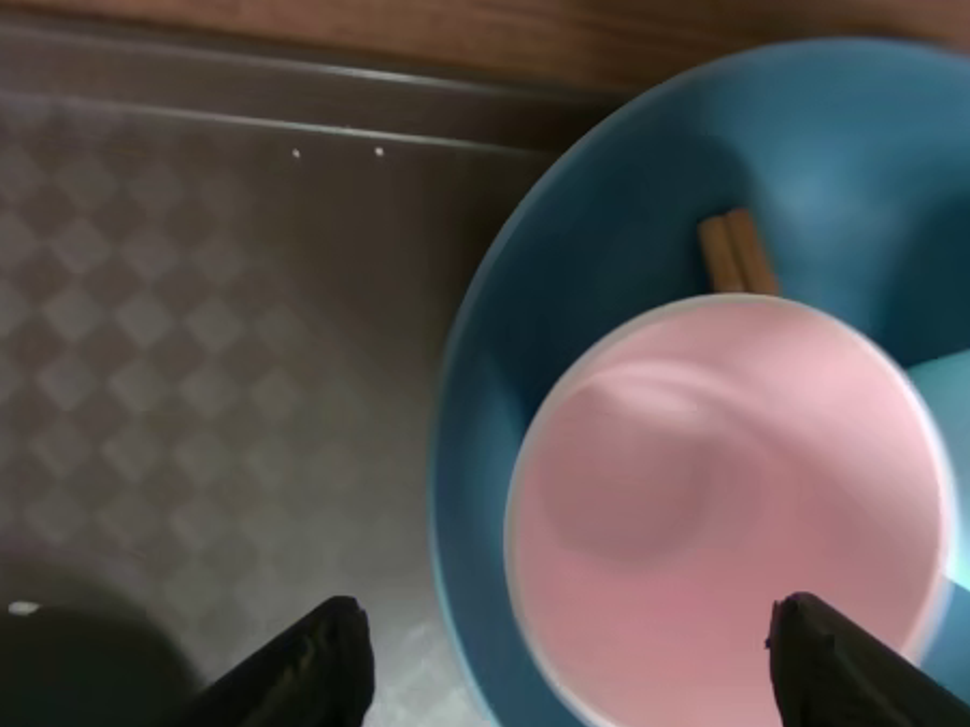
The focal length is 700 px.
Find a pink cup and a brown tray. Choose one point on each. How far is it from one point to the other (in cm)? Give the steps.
Pink cup: at (642, 506), depth: about 19.0 cm
Brown tray: at (188, 214), depth: about 18.6 cm
Difference across the image: about 14.5 cm
Depth difference = 19.0 - 18.6 = 0.4 cm
Straight-line distance = sqrt(difference across the image^2 + depth difference^2) = sqrt(14.5^2 + 0.4^2) = 14.5 cm
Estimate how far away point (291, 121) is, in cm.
19.0
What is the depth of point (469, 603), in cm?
15.0
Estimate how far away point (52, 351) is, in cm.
18.1
